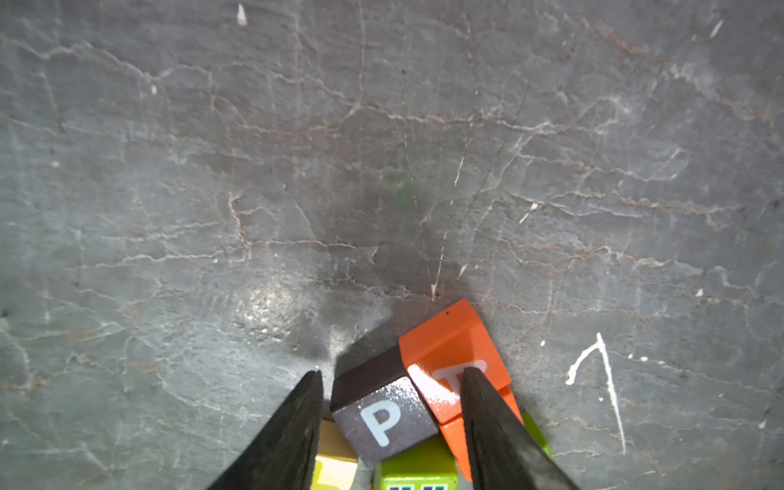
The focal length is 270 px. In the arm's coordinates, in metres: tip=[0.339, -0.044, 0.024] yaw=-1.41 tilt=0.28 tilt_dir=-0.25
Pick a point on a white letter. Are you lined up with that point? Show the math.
White letter: at (385, 405)
Spot straight below the gripper: (392, 388)
Error right in the image ≈ -0.003 m
Error up in the image ≈ -0.006 m
Image right, in the arm's axes = (cos(yaw), sin(yaw)) = (cos(-1.41), sin(-1.41)) = (0.160, -0.987)
Image up, in the arm's axes = (-sin(yaw), cos(yaw)) = (0.987, 0.160)
Move = error right × image right + error up × image up = -0.003 × (0.160, -0.987) + (-0.006) × (0.987, 0.160) = (-0.006, 0.002) m
Target = tip + move = (0.339, -0.044) + (-0.006, 0.002) = (0.333, -0.042) m
Length of the move = √((-0.006)² + 0.002²) = 0.006 m
Lined up (within 0.02 m)? 0.006 < 0.02, so yes
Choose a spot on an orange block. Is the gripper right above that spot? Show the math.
Orange block: at (453, 429)
Spot straight below the gripper: (392, 388)
Error right in the image ≈ 0.023 m
Error up in the image ≈ -0.019 m
Image right, in the arm's axes = (cos(yaw), sin(yaw)) = (cos(-1.41), sin(-1.41)) = (0.160, -0.987)
Image up, in the arm's axes = (-sin(yaw), cos(yaw)) = (0.987, 0.160)
Move = error right × image right + error up × image up = 0.023 × (0.160, -0.987) + (-0.019) × (0.987, 0.160) = (-0.015, -0.026) m
Target = tip + move = (0.339, -0.044) + (-0.015, -0.026) = (0.324, -0.070) m
Length of the move = √((-0.015)² + (-0.026)²) = 0.030 m
Lined up (within 0.02 m)? 0.030 ≥ 0.02, so no
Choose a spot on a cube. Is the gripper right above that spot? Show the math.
Cube: at (423, 468)
Spot straight below the gripper: (392, 388)
Error right in the image ≈ 0.011 m
Error up in the image ≈ -0.035 m
Image right, in the arm's axes = (cos(yaw), sin(yaw)) = (cos(-1.41), sin(-1.41)) = (0.160, -0.987)
Image up, in the arm's axes = (-sin(yaw), cos(yaw)) = (0.987, 0.160)
Move = error right × image right + error up × image up = 0.011 × (0.160, -0.987) + (-0.035) × (0.987, 0.160) = (-0.033, -0.016) m
Target = tip + move = (0.339, -0.044) + (-0.033, -0.016) = (0.306, -0.060) m
Length of the move = √((-0.033)² + (-0.016)²) = 0.037 m
Lined up (within 0.02 m)? 0.037 ≥ 0.02, so no
